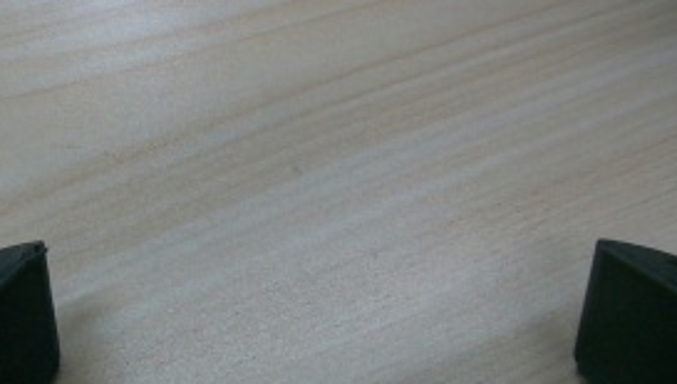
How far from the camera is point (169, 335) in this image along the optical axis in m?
0.097

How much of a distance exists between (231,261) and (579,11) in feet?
0.368

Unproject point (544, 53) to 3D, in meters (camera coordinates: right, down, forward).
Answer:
(0.050, -0.034, 0.142)

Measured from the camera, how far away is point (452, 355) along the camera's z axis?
0.102 meters

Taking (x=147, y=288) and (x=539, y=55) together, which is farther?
(x=539, y=55)

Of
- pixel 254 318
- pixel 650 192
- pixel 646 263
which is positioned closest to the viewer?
pixel 646 263

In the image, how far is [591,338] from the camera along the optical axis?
8.7 cm

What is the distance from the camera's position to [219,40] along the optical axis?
132 millimetres

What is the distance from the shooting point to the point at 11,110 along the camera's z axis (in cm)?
11.7

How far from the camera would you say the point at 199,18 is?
0.135 m

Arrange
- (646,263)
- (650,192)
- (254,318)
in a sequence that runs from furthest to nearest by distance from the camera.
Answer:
(650,192)
(254,318)
(646,263)

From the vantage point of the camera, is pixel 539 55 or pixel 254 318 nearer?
pixel 254 318

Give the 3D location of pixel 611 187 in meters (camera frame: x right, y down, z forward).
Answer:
(0.058, -0.001, 0.124)

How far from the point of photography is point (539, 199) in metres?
0.121

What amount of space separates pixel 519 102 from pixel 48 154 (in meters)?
0.108

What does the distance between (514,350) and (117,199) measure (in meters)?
0.084

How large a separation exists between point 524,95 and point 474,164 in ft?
0.080

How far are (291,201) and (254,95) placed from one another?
0.029 meters

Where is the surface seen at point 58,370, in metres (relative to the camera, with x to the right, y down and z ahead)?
(-0.051, 0.032, 0.091)

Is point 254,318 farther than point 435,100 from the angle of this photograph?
No

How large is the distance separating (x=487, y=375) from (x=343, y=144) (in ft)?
0.182

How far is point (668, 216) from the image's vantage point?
0.122 metres

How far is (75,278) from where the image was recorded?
0.328 feet
